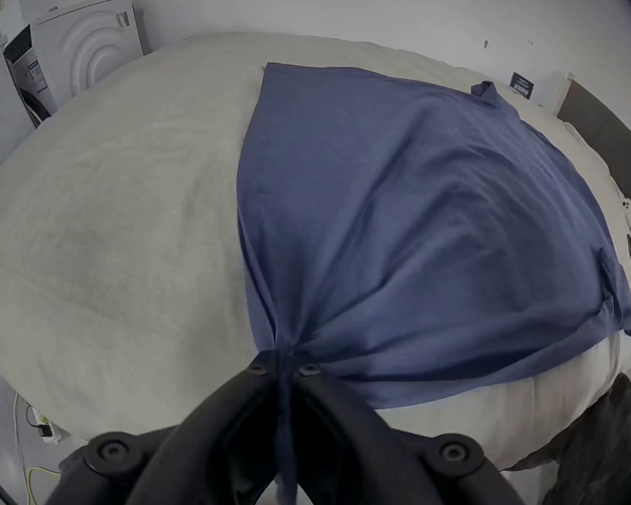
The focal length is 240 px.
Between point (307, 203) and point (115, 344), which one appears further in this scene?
point (307, 203)

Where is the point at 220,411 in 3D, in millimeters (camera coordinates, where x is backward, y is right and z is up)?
(-60, -28, -50)

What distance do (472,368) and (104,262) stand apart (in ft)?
0.917

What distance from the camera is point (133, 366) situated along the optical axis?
10.3cm

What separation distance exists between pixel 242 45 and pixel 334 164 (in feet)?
1.999

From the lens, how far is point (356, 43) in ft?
2.065

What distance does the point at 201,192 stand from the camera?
17.0 cm

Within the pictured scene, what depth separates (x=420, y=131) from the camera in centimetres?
23.8

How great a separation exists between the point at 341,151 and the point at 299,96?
11.7 cm

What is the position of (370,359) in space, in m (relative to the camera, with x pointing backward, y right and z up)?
(-0.134, 0.034, -0.064)

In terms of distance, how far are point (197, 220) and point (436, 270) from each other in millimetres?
175

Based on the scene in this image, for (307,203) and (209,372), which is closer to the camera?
(209,372)

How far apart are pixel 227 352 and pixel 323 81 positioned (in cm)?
33.9

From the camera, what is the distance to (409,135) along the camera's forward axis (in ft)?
0.757

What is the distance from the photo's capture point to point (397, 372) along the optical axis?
0.133m

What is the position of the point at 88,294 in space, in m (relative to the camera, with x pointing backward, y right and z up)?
(-0.115, -0.156, -0.031)

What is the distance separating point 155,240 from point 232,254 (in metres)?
0.059

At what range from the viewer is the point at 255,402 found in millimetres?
69

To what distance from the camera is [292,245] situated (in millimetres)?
158

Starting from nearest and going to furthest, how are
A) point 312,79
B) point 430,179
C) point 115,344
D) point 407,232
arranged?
point 115,344 → point 407,232 → point 430,179 → point 312,79

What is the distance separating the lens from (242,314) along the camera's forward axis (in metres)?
0.133

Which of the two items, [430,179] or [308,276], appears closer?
[308,276]

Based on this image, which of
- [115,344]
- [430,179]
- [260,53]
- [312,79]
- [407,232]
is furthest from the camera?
[260,53]
